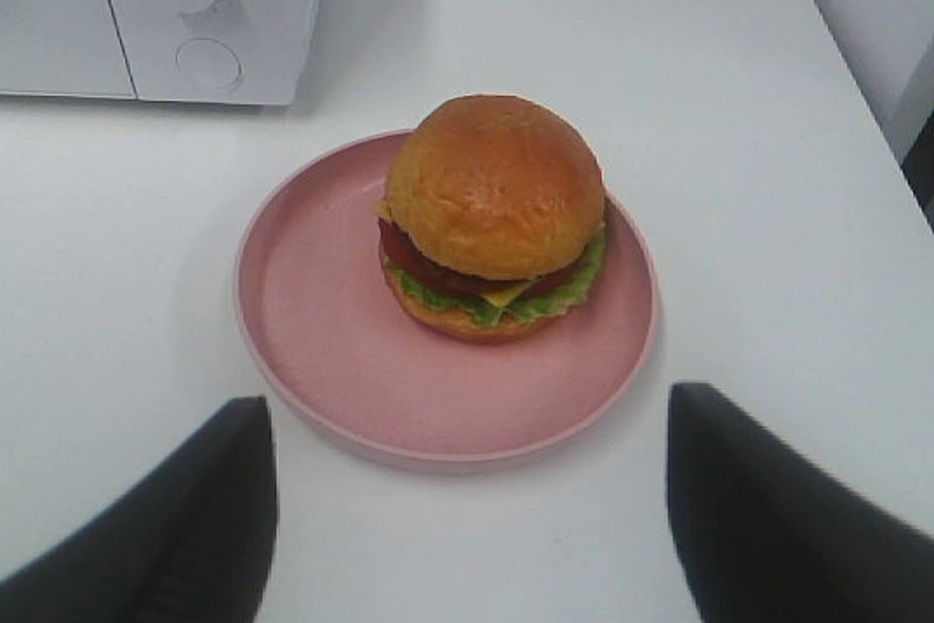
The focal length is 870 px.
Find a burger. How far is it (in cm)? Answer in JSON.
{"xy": [493, 202], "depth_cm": 38.4}
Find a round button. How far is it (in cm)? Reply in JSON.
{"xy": [207, 63], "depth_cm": 50.3}
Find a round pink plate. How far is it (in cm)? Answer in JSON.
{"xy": [404, 394], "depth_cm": 40.8}
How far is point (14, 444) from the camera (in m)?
0.39
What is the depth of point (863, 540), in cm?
8.0
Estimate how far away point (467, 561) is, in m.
0.36
